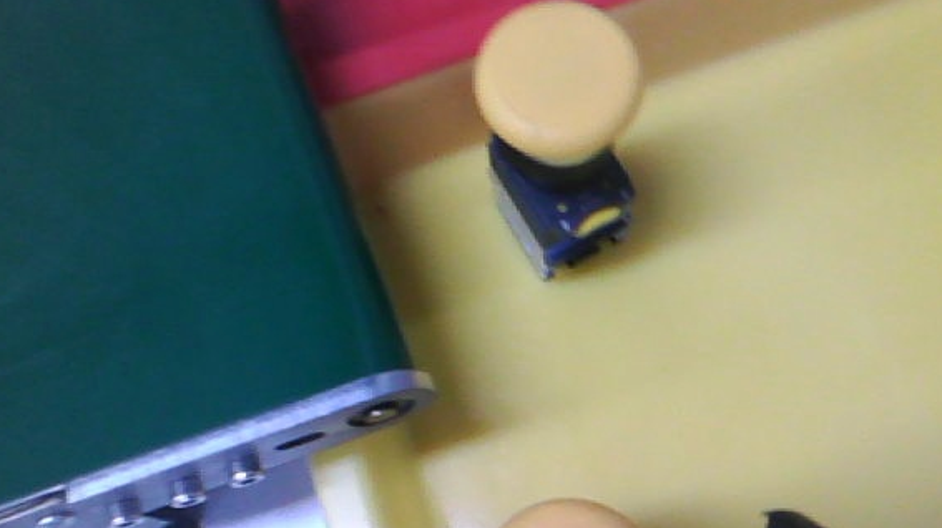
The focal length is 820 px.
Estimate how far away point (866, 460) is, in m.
0.233
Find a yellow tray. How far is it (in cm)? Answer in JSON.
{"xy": [793, 341], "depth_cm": 24.3}
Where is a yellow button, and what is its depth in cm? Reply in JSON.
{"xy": [557, 68], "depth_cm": 18.6}
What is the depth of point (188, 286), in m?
0.187
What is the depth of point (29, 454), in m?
0.179
